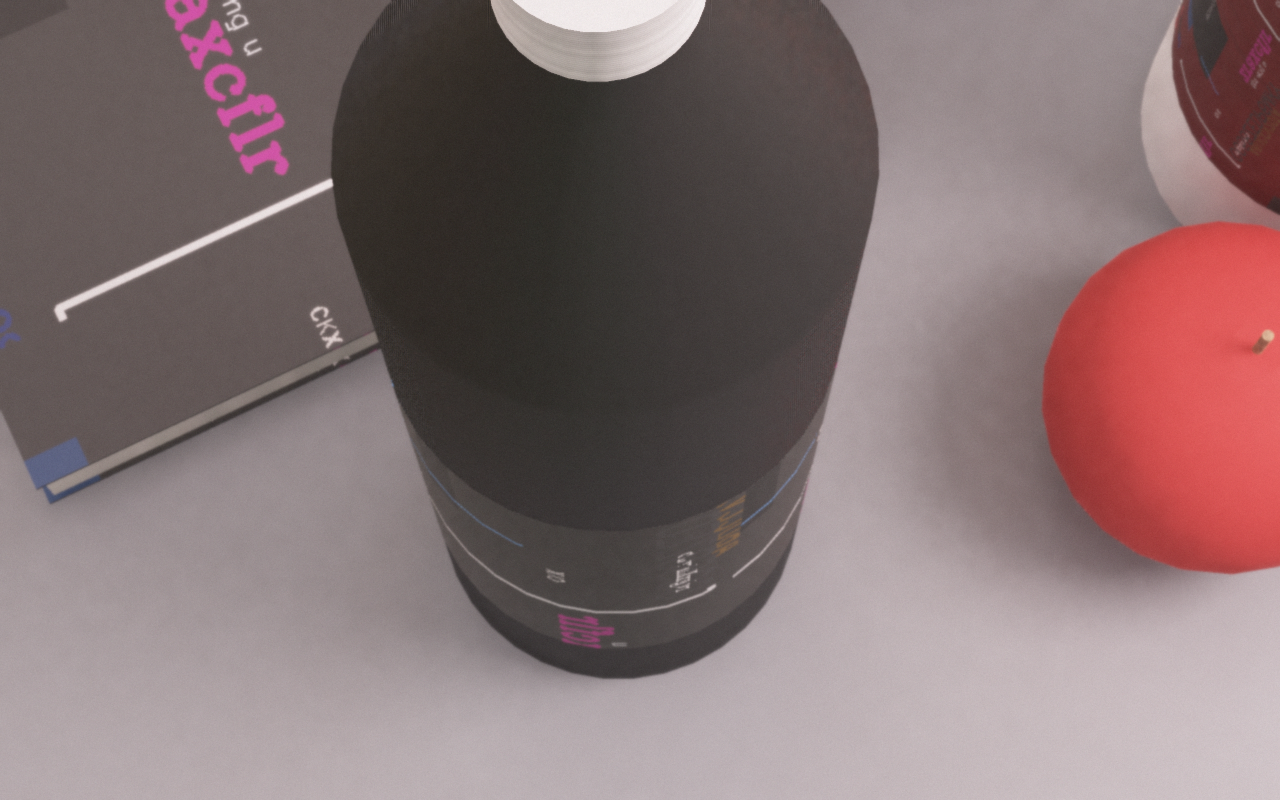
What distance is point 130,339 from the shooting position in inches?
24.71

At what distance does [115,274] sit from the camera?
632 millimetres

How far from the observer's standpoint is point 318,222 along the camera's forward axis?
25.04 inches

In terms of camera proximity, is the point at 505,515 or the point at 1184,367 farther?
the point at 1184,367

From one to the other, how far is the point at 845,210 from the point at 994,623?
0.247 meters

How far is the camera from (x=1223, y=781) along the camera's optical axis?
61.2 cm

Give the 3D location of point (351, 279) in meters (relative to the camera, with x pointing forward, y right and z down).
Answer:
(0.632, -0.071, -0.030)

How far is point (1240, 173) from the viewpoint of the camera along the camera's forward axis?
605 millimetres

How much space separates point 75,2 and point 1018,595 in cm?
28.2

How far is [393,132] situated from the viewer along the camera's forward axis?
1.266ft

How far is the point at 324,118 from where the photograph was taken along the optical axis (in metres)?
0.644

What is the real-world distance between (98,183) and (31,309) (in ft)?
0.119

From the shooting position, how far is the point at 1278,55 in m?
0.552

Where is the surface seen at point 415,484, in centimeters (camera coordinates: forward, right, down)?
(63.3, -5.6, 2.1)

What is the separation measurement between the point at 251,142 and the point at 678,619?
17.6 cm

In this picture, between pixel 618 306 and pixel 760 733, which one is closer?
pixel 618 306

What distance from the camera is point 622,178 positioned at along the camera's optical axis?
36.2 centimetres

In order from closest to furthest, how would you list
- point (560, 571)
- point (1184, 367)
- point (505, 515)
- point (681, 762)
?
point (505, 515), point (560, 571), point (1184, 367), point (681, 762)

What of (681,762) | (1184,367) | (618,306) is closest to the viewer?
(618,306)

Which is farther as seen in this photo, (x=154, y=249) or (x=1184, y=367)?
(x=154, y=249)

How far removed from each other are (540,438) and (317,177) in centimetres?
24.3

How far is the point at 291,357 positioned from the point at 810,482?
13.2 cm

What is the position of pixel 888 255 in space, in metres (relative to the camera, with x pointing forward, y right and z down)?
(0.650, 0.063, -0.037)
